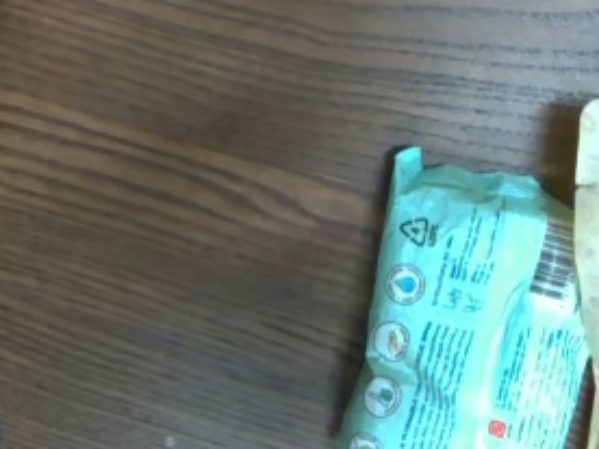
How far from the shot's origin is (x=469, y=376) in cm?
22.9

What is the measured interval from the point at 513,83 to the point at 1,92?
0.601 ft

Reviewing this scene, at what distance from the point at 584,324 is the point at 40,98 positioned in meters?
0.202

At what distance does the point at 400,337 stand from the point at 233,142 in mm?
89

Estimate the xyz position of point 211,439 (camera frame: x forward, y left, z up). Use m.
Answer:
(0.271, 0.032, -0.079)

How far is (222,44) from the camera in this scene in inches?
9.67

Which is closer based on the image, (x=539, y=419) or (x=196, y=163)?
(x=539, y=419)

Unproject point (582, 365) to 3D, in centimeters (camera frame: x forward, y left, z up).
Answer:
(22.8, -9.2, -4.5)

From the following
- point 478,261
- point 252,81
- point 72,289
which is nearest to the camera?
point 478,261

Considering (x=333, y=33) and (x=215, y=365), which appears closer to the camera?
(x=333, y=33)

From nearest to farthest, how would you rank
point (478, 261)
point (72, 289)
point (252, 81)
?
1. point (478, 261)
2. point (252, 81)
3. point (72, 289)

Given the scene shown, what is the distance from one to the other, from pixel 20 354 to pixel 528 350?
0.184m

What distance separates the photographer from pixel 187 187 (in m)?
0.256

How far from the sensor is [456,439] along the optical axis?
231 mm

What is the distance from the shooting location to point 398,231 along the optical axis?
0.228 metres

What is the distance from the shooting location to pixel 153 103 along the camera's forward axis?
0.252 m

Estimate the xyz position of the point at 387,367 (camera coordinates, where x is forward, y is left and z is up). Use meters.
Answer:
(0.230, -0.028, -0.046)

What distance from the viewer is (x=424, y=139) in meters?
0.244

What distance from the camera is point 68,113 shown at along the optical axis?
25.6 centimetres

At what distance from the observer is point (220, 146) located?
0.826 feet

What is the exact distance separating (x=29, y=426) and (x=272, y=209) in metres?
0.126

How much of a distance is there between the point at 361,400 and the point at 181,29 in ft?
0.461
